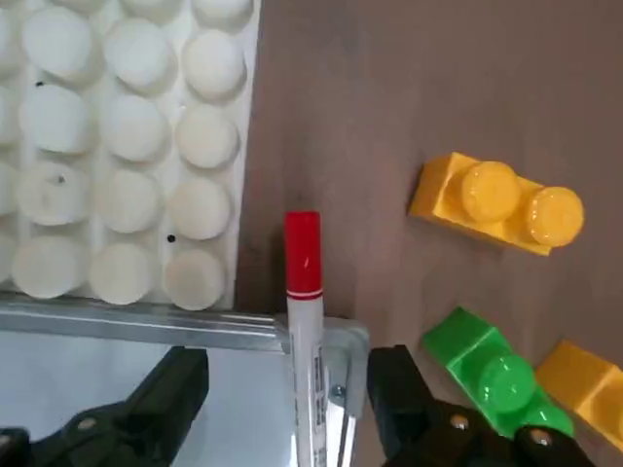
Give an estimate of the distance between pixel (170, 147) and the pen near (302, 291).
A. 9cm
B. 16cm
A.
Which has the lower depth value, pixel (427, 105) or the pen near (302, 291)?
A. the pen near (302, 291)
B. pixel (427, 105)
A.
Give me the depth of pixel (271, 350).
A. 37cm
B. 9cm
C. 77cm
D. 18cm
D.
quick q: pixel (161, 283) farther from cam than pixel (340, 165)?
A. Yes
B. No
B.
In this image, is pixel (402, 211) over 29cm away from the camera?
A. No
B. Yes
A.
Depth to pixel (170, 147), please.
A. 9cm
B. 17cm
B.
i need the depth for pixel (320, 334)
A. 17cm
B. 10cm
A.
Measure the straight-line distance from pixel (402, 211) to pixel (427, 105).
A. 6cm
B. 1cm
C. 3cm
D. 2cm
A.
